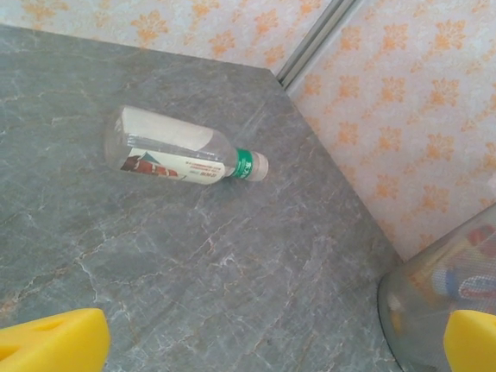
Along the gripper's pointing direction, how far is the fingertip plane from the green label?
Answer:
approximately 353 millimeters
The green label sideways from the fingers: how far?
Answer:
left 43 millimeters
